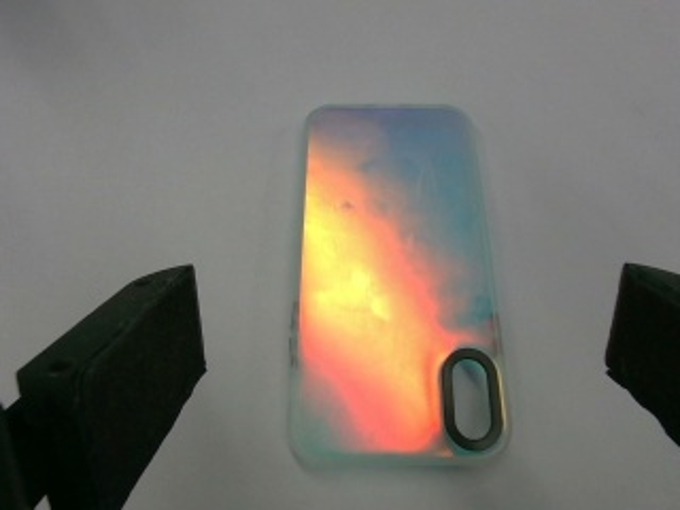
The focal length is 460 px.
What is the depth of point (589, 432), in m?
0.160
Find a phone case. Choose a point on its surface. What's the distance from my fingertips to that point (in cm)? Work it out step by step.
Where the fingertips would meet: pixel (400, 281), depth ≈ 11.2 cm
Phone case: pixel (398, 402), depth ≈ 15.5 cm
Forward = object depth - fingertip depth = 15.5 - 11.2 = 4.3 cm
Right of the fingertips ≈ 0.3 cm
Down from the fingertips ≈ 4.3 cm
Straight-line distance = √(forward² + right² + down²) = √(4.3² + 0.3² + 4.3²) = 6.1 cm
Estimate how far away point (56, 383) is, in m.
0.058
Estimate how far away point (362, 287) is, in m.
0.170
